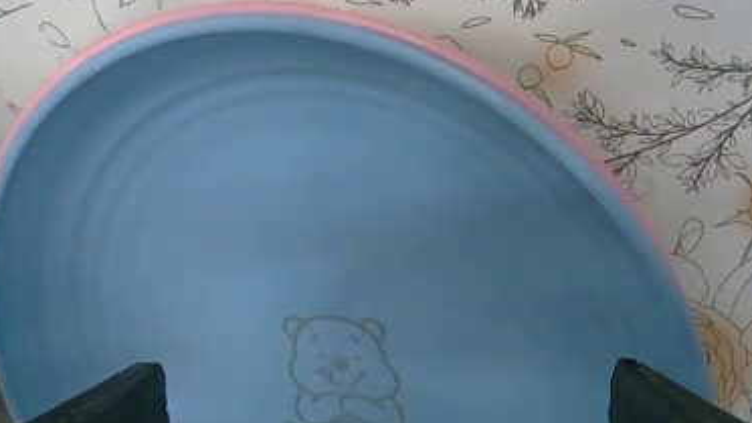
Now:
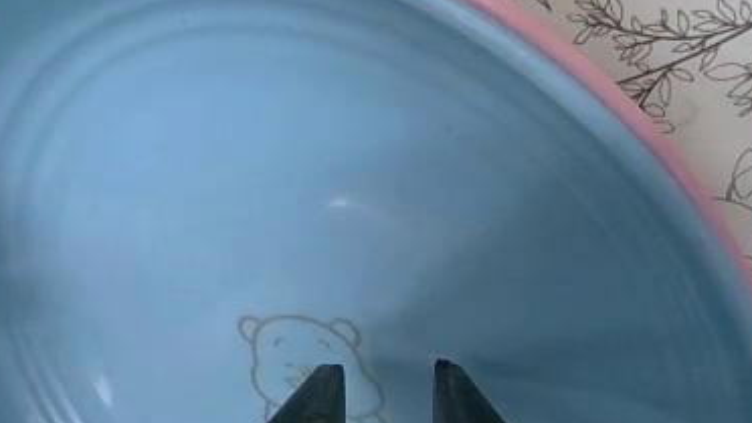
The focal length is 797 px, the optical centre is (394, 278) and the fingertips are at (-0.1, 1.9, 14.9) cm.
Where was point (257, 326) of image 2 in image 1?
[299, 324]
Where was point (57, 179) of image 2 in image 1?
[145, 202]
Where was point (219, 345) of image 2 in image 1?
[263, 339]
